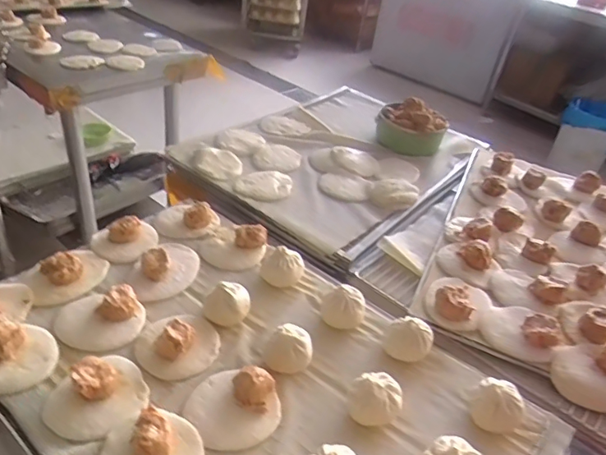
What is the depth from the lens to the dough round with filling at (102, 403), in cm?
50.1
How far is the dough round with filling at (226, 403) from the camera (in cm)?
50.5
